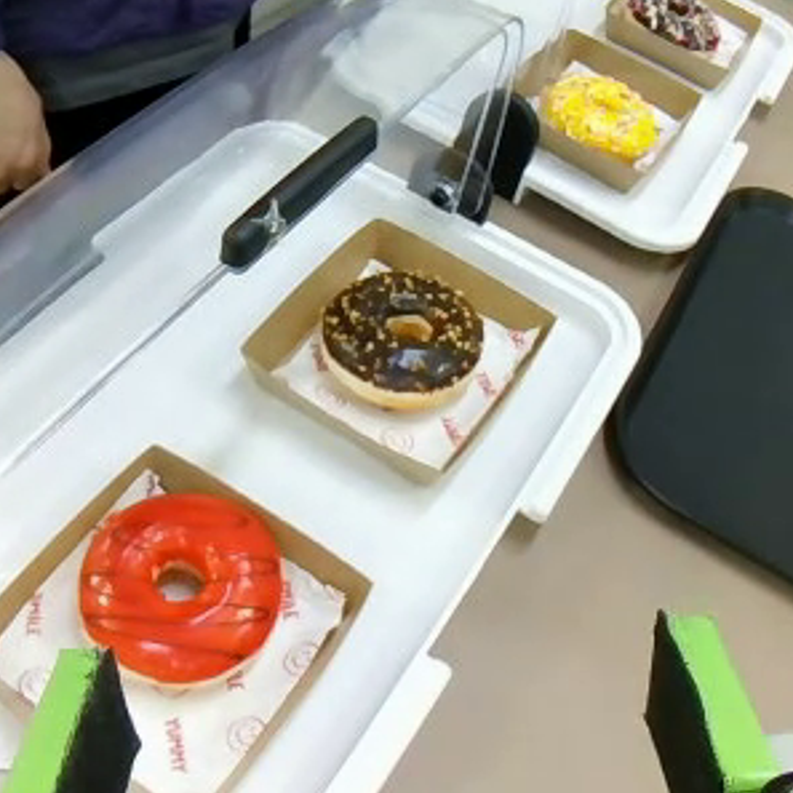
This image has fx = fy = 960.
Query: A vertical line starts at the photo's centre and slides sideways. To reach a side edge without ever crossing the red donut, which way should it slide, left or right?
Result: Right
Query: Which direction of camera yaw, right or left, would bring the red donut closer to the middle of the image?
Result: Left
